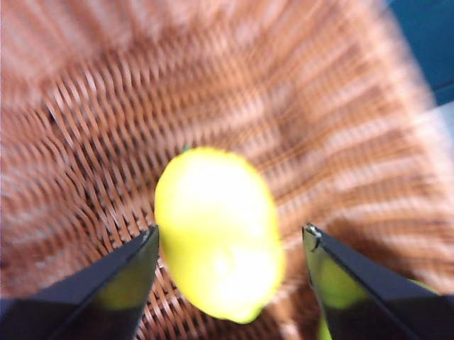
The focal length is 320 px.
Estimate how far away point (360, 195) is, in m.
0.183
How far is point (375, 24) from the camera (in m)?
0.153
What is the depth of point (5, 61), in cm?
15.9
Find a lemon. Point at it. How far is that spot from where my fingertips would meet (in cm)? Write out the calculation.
Where the fingertips would meet: at (232, 235), depth ≈ 13.3 cm
Lemon: at (218, 229), depth ≈ 13.2 cm
Ahead = object depth - fingertip depth = 13.2 - 13.3 = -0.1 cm
Right of the fingertips ≈ -0.5 cm
Down from the fingertips ≈ -0.2 cm
Distance = √(ahead² + right² + down²) = √((-0.1)² + (-0.5)² + (-0.2)²) = 0.5 cm
